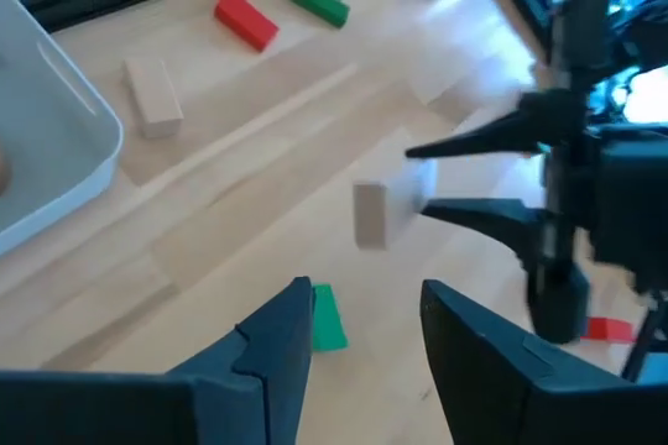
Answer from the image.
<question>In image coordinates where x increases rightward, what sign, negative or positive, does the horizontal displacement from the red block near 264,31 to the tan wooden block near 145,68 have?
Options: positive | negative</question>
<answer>negative</answer>
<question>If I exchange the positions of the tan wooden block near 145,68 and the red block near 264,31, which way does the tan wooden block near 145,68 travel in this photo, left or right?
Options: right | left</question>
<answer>right</answer>
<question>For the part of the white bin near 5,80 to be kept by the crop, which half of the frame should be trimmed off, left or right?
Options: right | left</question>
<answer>right</answer>
